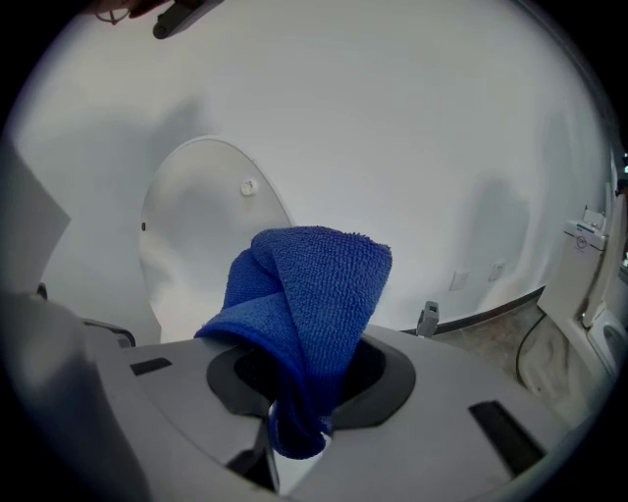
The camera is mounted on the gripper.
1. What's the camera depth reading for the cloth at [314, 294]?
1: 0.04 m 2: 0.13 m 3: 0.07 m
3
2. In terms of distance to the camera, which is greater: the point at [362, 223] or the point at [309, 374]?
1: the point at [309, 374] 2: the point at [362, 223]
2
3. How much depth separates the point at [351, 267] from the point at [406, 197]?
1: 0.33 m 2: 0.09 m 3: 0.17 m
1
